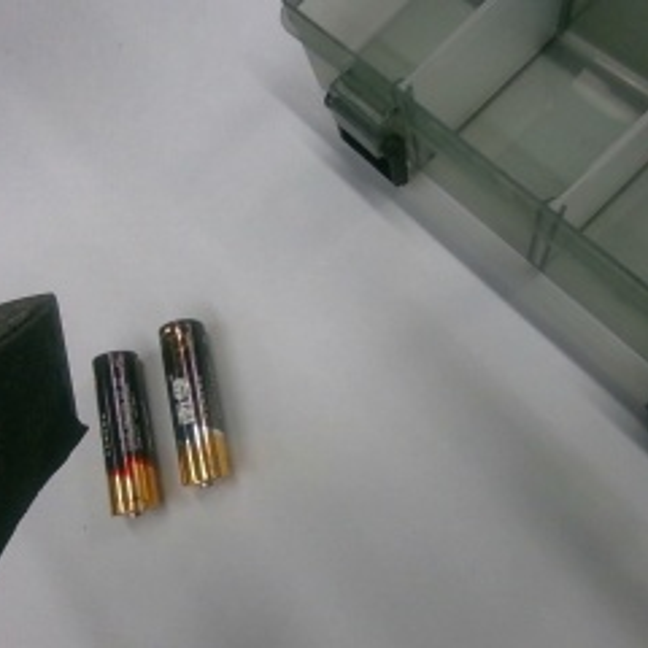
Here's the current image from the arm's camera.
the battery seen at <190, 368> longest visible dimension ... 0.049 metres
grip width for the battery seen at <190, 368> ... 0.013 metres
depth to the battery seen at <190, 368> ... 0.174 metres
